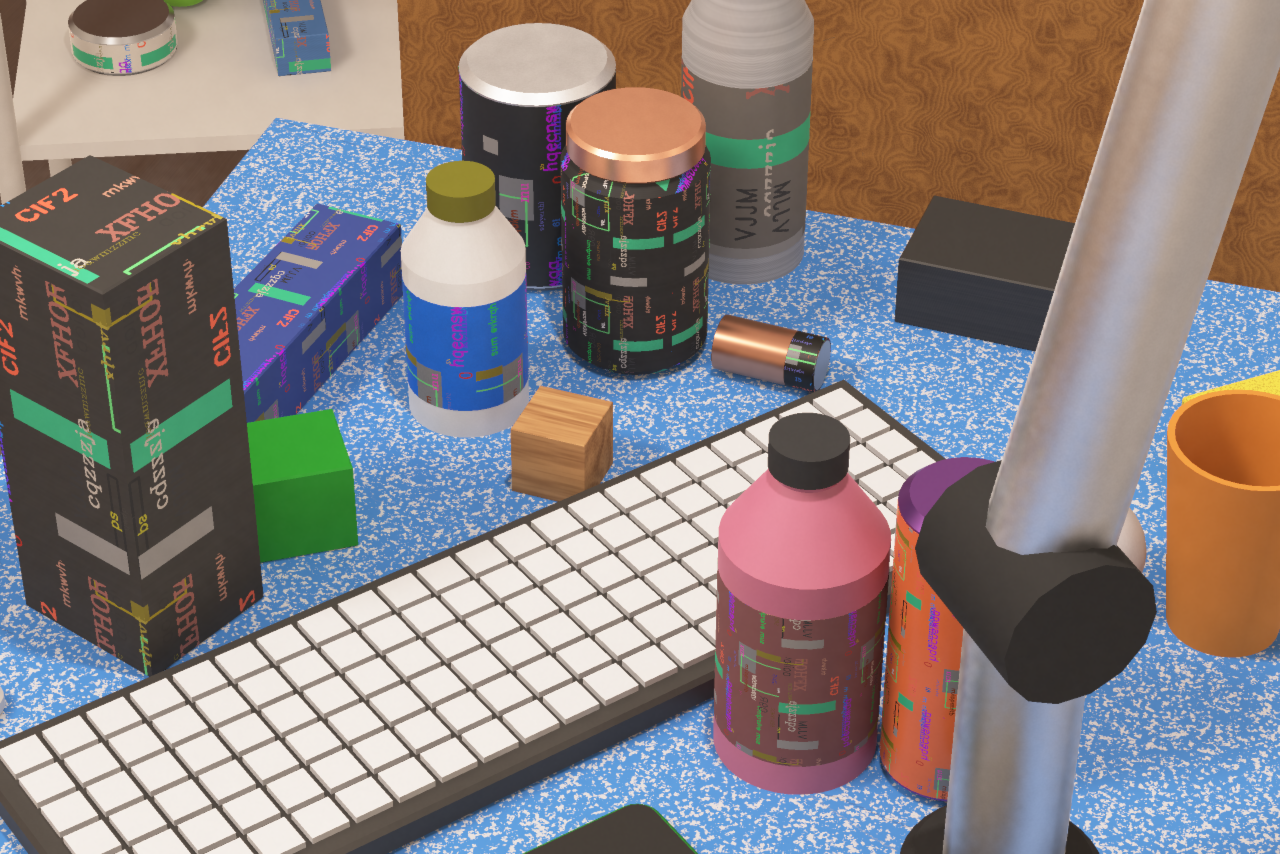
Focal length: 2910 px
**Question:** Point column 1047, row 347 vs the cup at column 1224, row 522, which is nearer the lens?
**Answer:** point column 1047, row 347

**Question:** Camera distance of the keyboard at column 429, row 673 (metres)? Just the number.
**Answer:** 1.16

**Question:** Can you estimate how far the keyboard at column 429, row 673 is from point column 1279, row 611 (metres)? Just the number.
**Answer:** 0.35

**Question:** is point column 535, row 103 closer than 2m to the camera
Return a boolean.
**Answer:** True

